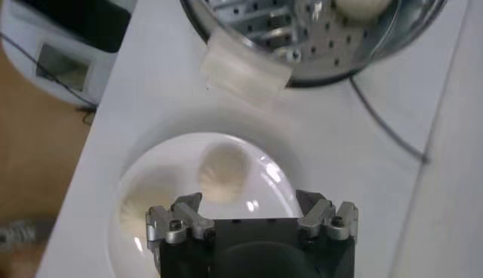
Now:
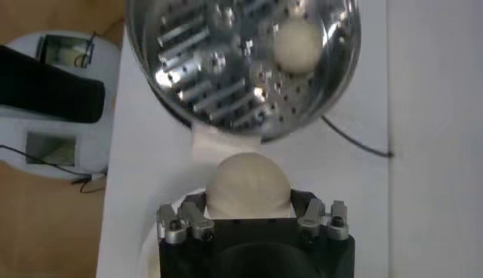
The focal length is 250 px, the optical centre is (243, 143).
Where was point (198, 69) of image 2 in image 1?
out of view
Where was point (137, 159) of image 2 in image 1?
[141, 82]
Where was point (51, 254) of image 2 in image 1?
[42, 175]
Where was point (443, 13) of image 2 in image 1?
out of view
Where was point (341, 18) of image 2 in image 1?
out of view
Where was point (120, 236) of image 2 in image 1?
[101, 160]
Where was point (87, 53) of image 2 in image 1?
out of view
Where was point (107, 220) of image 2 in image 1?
[92, 140]
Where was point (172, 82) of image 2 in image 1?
out of view
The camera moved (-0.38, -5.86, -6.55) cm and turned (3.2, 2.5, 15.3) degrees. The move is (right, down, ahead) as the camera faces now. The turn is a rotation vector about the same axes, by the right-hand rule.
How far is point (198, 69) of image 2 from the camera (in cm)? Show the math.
In image 1: out of view, so can't triangulate
Depth ≈ 36.5 cm
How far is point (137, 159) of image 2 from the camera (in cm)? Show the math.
In image 1: (141, 82)
Lens distortion: small
Corrected for the turn = (141, 82) rotated by (-3.2, -2.5, -15.3) degrees = (118, 126)
Parallax in y = 126 - 159 = -33 px
Pixels from centre = 126 - 143 = -17 px
Depth = (focal length · move down - pixels from centre · move ahead) / parallax = (250 · (-5.86) - (-17) · (-6.55)) / (-33) = (-1465 - 111.35) / (-33) = -1576.35 / (-33) = 47.8 cm
